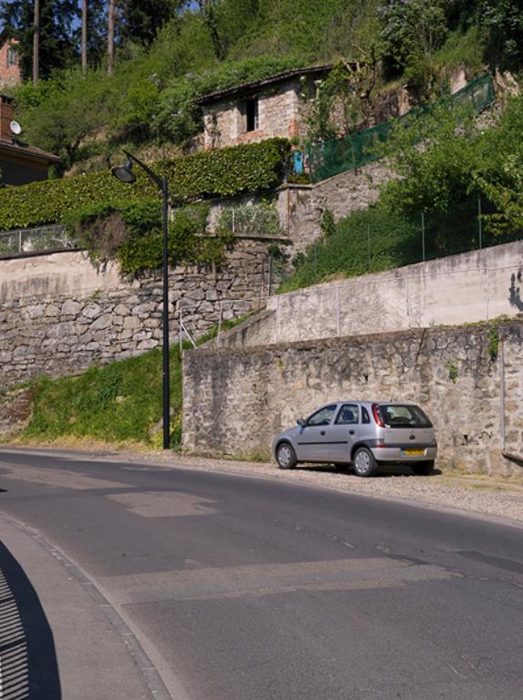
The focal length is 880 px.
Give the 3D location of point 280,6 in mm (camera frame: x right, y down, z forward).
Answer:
(1115, -20486, 52594)

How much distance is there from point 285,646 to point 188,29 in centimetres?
5765

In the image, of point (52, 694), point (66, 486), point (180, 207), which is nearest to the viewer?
point (52, 694)

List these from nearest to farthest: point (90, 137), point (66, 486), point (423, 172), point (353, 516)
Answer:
1. point (353, 516)
2. point (66, 486)
3. point (423, 172)
4. point (90, 137)

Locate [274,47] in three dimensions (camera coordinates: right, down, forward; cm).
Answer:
(73, -1668, 4862)

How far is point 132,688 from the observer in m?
5.43

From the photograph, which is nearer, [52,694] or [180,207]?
[52,694]

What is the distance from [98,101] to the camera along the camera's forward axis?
53.5 meters

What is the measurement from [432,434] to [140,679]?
13.1 meters

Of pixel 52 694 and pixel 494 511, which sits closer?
pixel 52 694

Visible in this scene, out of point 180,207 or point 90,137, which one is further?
point 90,137

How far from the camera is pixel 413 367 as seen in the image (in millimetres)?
19641

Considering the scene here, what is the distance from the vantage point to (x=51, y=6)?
2645 inches

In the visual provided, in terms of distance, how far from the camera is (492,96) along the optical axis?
97.2ft

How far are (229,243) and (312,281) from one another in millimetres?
4045

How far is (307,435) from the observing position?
63.7ft

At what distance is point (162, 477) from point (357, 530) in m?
8.00

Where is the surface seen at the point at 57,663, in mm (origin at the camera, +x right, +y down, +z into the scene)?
(-1352, 2084, 5848)

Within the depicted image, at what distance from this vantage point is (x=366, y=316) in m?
24.4

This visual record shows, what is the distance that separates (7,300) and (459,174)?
1992cm

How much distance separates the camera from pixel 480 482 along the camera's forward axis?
16.6 m

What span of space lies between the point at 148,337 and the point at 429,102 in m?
13.1

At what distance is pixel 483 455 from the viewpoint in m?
17.9
